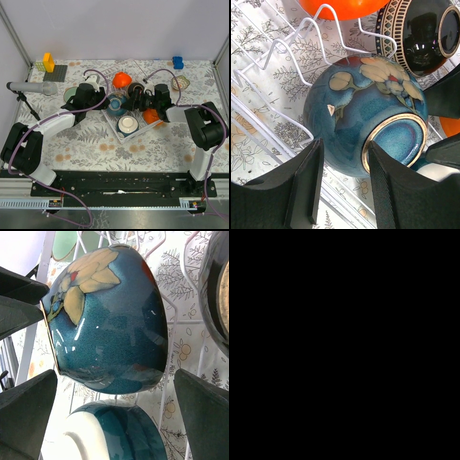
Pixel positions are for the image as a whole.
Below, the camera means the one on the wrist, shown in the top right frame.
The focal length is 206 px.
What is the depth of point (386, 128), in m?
0.149
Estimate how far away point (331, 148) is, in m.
0.159
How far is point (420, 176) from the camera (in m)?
0.080
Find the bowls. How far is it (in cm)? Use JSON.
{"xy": [354, 109], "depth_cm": 15.0}
